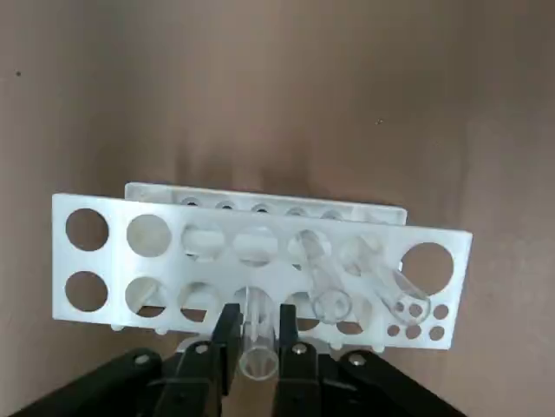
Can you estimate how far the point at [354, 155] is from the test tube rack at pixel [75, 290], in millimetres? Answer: ~257 mm
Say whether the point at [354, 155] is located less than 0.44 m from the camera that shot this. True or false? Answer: true
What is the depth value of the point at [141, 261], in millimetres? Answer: ~176 mm
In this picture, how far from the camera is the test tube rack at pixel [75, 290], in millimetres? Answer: ~280 mm
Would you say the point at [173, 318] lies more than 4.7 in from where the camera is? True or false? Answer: true
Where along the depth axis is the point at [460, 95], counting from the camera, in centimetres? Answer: ~26.0 cm
